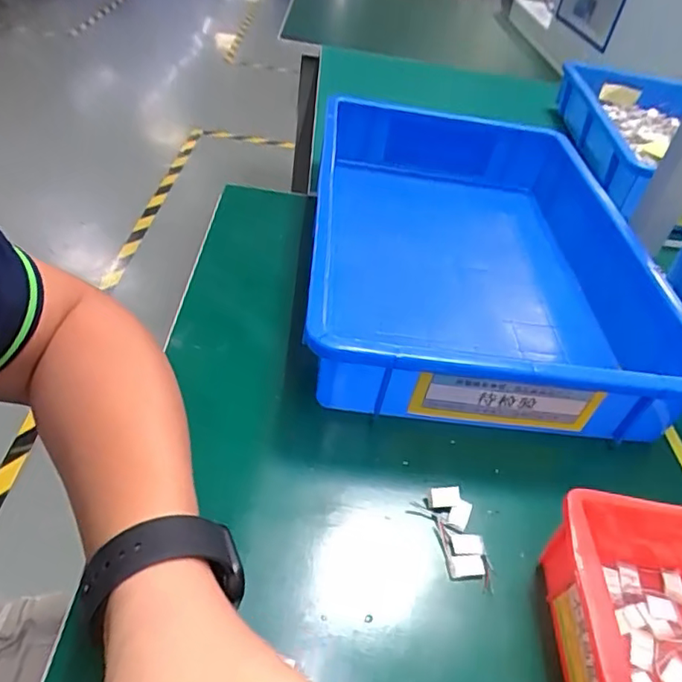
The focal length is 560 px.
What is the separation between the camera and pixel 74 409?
291 millimetres

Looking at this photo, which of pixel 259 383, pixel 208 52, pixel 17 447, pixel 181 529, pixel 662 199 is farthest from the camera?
pixel 208 52

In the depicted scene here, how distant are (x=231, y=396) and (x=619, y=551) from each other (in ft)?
0.871

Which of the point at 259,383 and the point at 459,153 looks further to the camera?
the point at 459,153

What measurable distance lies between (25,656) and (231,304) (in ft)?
1.023

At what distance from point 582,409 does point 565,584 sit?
0.403 feet

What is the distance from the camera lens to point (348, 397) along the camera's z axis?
0.379m

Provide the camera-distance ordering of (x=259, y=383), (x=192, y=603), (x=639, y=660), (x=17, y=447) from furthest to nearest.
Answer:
(x=17, y=447) > (x=259, y=383) > (x=639, y=660) > (x=192, y=603)

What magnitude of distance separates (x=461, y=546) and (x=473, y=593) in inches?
1.03

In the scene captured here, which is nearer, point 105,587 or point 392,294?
point 105,587

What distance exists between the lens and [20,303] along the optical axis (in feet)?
0.948

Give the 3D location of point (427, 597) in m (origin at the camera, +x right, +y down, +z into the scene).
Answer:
(0.049, 0.145, 0.317)

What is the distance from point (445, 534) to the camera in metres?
0.342

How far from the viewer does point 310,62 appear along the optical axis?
0.797 metres

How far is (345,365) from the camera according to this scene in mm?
344

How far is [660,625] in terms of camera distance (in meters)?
0.311

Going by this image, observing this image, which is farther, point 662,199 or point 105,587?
point 662,199

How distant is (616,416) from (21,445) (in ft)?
3.501

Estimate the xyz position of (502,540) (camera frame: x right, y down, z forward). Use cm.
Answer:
(10.0, 12.4, 34.7)

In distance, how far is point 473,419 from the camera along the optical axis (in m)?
0.398

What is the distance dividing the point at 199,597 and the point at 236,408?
184mm

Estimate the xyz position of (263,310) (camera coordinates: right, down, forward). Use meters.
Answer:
(-0.065, -0.026, 0.468)

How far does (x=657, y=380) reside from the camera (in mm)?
355
